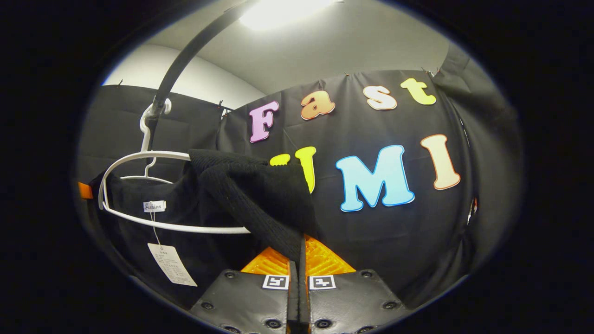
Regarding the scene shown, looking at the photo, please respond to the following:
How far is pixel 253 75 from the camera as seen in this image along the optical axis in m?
1.84

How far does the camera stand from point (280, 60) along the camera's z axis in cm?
152.3

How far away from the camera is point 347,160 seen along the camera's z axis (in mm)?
695

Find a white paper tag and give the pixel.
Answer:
(171,263)

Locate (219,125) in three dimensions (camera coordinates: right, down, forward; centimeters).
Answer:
(-73.7, -48.3, 118.7)

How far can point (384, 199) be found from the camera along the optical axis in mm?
573

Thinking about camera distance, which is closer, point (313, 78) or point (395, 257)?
point (395, 257)

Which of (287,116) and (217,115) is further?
(217,115)

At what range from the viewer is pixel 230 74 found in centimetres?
173.4

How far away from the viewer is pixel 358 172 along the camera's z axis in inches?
25.92

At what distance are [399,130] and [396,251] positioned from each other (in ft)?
2.21

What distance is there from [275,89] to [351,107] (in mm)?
1964

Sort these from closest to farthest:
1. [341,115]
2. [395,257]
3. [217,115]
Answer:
[395,257], [341,115], [217,115]

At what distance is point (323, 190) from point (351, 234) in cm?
28.3

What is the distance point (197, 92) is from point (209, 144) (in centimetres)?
107.1

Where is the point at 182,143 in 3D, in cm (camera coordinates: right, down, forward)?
(-94.5, -25.1, 92.5)

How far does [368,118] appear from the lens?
68.9 cm

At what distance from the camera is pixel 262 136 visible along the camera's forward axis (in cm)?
97.8
